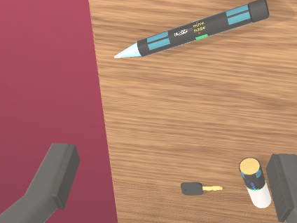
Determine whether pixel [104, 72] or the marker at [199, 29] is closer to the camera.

The marker at [199, 29] is the nearer one.

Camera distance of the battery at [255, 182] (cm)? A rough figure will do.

Close to 27cm.

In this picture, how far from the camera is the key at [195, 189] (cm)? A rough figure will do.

About 33cm.

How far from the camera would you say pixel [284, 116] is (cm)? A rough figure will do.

Approximately 23cm.

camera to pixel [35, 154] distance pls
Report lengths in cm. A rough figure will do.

I'd say 181cm.

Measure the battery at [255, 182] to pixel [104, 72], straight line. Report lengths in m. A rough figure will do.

About 0.18m apart.

